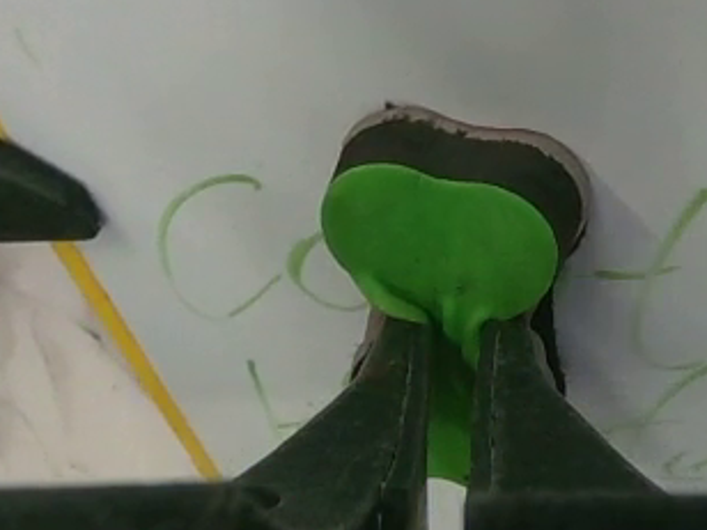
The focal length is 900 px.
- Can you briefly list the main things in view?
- Gripper, green-handled eraser, whiteboard, marker scribbles, yellow strip
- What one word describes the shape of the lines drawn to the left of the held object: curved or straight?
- Curved
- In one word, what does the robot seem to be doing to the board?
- Erasing
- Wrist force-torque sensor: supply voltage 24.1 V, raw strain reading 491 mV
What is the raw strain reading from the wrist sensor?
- 491 mV
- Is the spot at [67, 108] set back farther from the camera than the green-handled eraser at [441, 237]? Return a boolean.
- true
